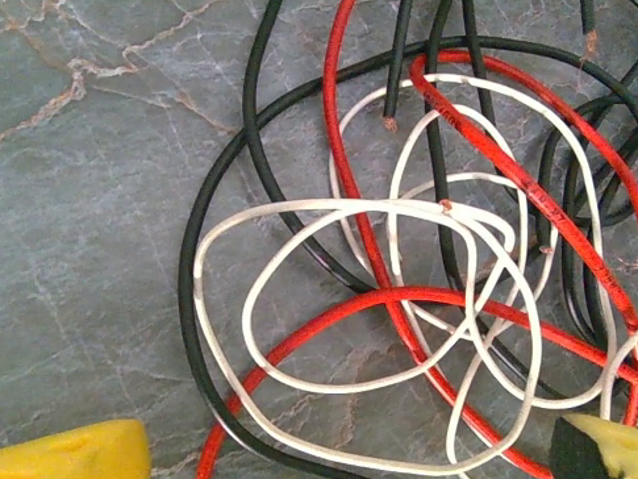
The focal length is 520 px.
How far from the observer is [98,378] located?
0.11 meters

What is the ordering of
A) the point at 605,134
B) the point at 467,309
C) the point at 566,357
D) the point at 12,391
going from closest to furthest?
1. the point at 12,391
2. the point at 467,309
3. the point at 566,357
4. the point at 605,134

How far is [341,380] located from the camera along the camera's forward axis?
12.7 centimetres

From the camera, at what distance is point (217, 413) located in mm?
112

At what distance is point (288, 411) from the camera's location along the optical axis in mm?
121

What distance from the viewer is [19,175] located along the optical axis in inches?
4.39

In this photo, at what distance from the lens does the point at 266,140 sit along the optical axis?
5.16 inches

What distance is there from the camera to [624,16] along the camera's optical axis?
0.18 meters

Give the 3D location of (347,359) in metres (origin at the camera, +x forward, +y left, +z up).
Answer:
(0.128, -0.007, -0.030)

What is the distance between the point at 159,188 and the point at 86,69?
0.104ft

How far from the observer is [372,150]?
0.461ft

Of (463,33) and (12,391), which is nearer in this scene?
(12,391)

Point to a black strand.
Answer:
(201, 371)

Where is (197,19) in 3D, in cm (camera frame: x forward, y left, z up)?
(13.1, 3.0, 5.5)

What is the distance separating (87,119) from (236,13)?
0.05 metres

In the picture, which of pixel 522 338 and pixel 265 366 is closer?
pixel 265 366

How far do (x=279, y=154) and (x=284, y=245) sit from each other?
0.03m

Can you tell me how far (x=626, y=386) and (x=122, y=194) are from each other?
149 mm

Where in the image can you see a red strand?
(371,238)
